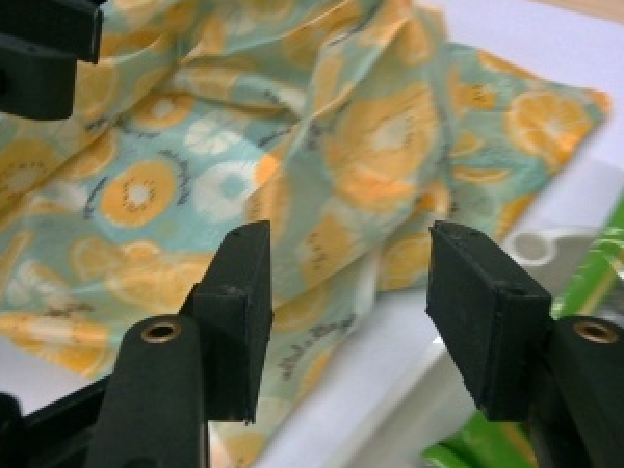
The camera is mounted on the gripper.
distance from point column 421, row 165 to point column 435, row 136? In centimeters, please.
1.5
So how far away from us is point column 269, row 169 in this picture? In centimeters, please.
25.8
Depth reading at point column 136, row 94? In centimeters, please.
29.1
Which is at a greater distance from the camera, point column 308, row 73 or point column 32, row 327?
point column 308, row 73
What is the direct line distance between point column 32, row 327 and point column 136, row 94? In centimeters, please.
17.7
